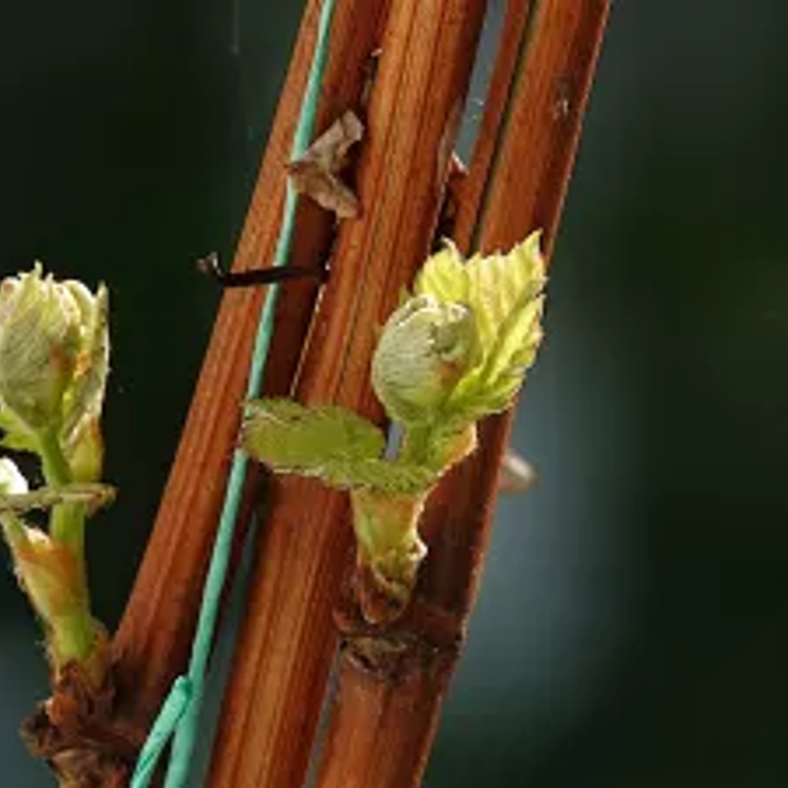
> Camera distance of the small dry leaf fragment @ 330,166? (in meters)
0.33
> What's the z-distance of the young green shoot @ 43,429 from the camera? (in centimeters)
32
